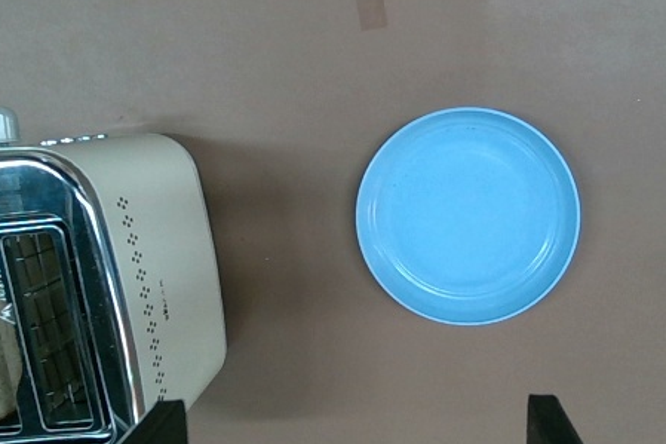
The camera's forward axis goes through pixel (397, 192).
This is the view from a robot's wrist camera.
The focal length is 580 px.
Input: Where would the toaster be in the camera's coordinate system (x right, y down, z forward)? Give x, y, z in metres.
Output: (-0.200, 0.025, 0.369)
